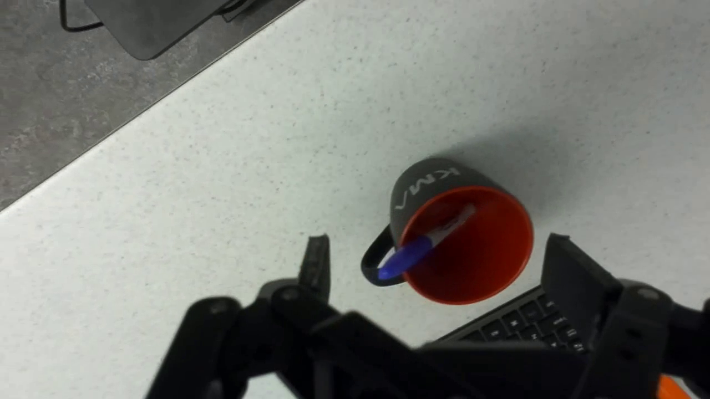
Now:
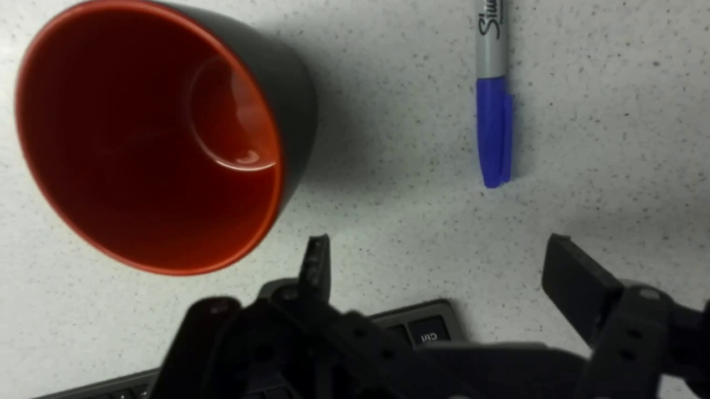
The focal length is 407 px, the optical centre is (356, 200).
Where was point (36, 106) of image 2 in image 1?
[404, 237]
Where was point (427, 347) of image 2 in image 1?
on the gripper
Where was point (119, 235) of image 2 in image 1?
[433, 290]
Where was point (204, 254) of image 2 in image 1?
[478, 287]
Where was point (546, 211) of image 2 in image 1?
[604, 214]
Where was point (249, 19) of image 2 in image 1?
[431, 150]
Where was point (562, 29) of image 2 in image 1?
[601, 122]
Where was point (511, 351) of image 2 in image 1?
on the gripper
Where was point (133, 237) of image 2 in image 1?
[437, 289]
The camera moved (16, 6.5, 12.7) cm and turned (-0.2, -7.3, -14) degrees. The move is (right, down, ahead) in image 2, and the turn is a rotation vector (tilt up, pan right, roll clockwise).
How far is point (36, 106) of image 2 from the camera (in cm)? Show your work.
Same point in image 1: (404, 237)
Lens distortion: small
Corrected for the turn = (404, 237) rotated by (0.2, 7.3, 14) degrees = (447, 254)
Shift in x = 447 - 36 = 411 px
Pixels from centre = 447 - 356 = 91 px
Depth = (focal length · move right - pixels from centre · move ahead) / shift = (407 · 16 - 91 · 12.7) / 411 = (6512 - 1155.7) / 411 = 5356.3 / 411 = 13.0 cm
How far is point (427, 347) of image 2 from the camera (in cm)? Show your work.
Same point in image 1: it moves with the camera, so can't triangulate
Estimated depth ≈ 9.8 cm
